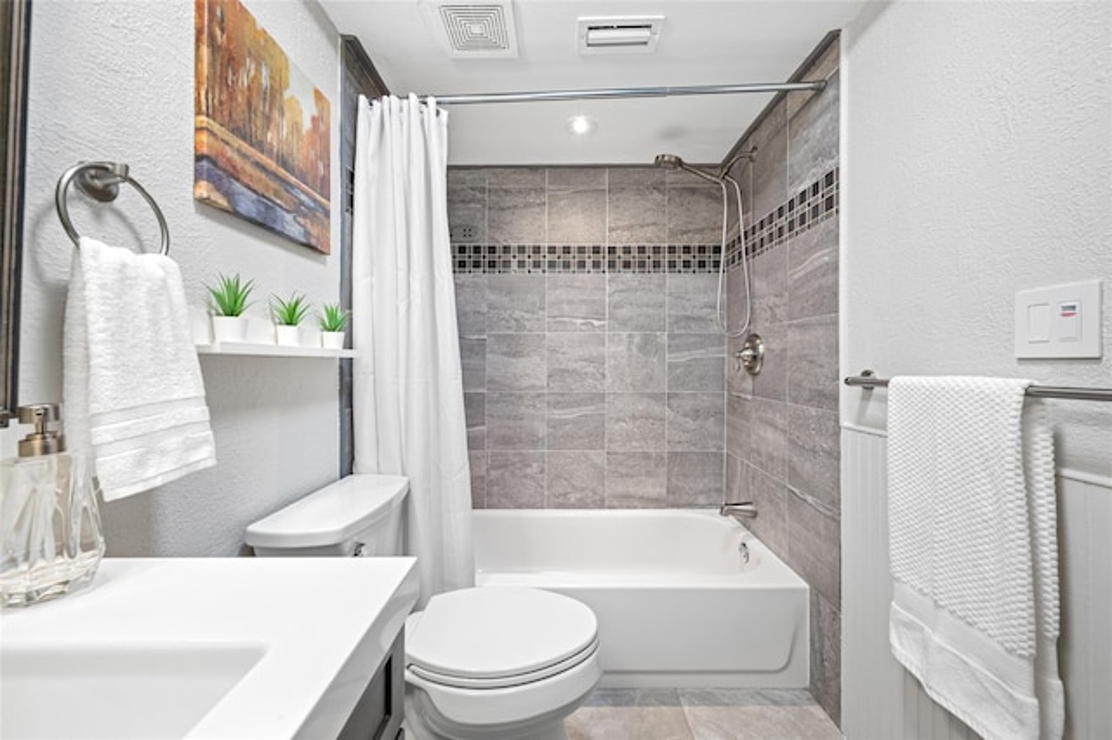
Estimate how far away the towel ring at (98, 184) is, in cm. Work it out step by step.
Edges: (55, 208), (161, 208)
True size ≈ 15.8 cm
Size in the image = 161 - 55 = 106 px
Focal length ≈ 530 px
Depth = focal length × true size / size in the image = 530 × 15.8 / 106 = 79.0 cm
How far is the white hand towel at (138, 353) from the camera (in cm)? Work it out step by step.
Edges: (84, 236), (133, 495)
True size ≈ 37.1 cm
Size in the image = √((133 - 84)² + (495 - 236)²) = 264 px
Depth = focal length × true size / size in the image = 530 × 37.1 / 264 = 74.5 cm
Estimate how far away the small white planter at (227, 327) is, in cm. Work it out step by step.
Edges: (211, 327), (246, 327)
True size ≈ 6.8 cm
Size in the image = 246 - 211 = 35 px
Depth = focal length × true size / size in the image = 530 × 6.8 / 35 = 103.0 cm
